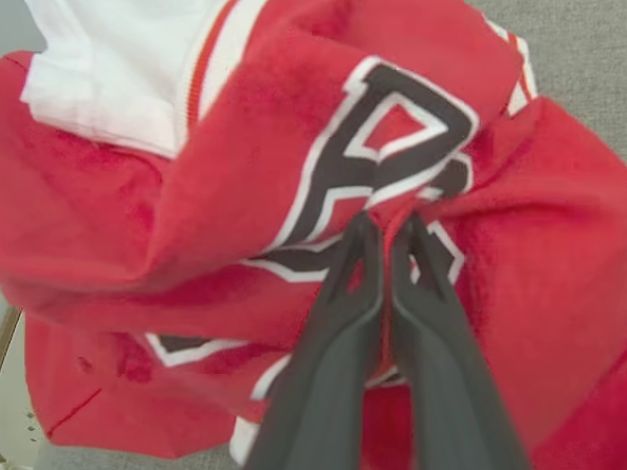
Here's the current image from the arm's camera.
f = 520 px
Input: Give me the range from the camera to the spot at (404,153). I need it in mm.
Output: ~96 millimetres
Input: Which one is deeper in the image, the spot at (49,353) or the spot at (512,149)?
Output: the spot at (49,353)
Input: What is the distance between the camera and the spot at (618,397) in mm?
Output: ~125 millimetres
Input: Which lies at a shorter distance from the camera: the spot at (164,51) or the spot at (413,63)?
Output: the spot at (413,63)
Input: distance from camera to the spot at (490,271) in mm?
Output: ~105 millimetres
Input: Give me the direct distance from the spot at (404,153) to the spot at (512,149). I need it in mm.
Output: ~27 millimetres
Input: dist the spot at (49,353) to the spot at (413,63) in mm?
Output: ~177 millimetres
